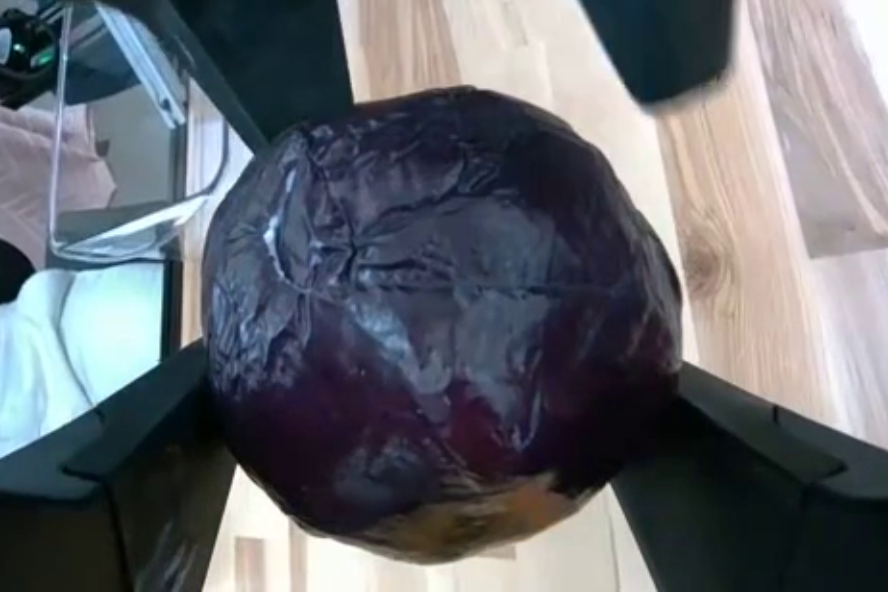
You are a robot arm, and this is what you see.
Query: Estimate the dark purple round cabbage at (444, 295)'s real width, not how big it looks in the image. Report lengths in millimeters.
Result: 58 millimeters
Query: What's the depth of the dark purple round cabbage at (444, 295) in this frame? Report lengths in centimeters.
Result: 6 centimeters
